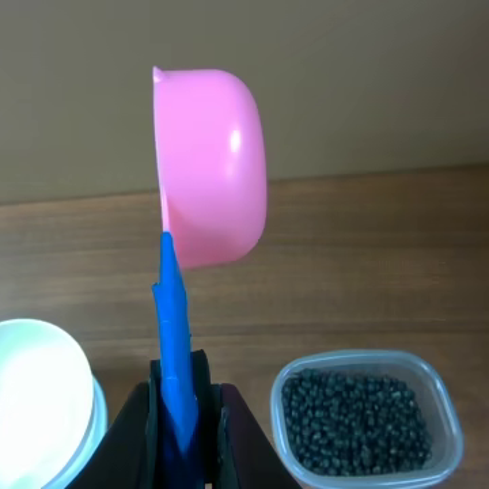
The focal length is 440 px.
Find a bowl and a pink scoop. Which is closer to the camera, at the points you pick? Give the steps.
Bowl: at (375, 361), depth ≈ 43.2 cm
Pink scoop: at (194, 156), depth ≈ 11.3 cm
Depths: 11.3 < 43.2
Answer: pink scoop
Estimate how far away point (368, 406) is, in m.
0.430
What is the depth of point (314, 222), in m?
0.610
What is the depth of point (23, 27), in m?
0.447
